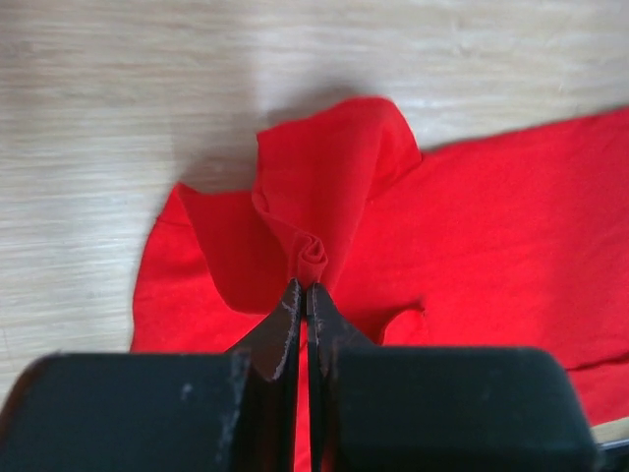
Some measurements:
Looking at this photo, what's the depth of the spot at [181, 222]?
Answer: 26.9 centimeters
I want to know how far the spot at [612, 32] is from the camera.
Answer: 28.3 centimeters
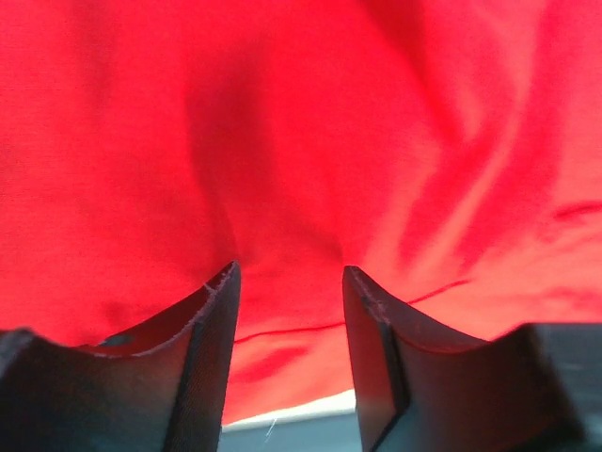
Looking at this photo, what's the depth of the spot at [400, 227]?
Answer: 15.7 centimeters
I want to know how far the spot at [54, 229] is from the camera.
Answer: 12.5 centimeters
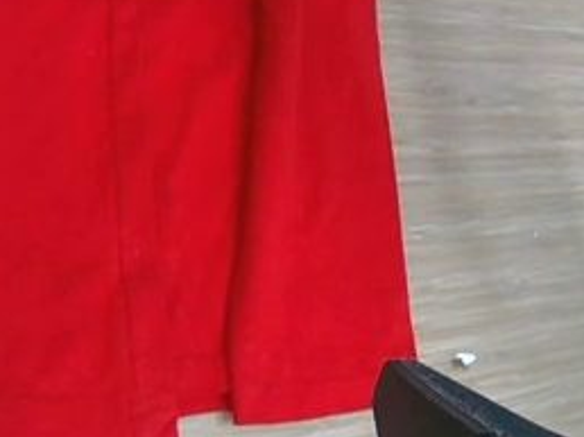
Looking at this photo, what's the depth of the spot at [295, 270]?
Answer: 45.0 centimeters
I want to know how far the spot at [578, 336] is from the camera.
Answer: 59.0 centimeters
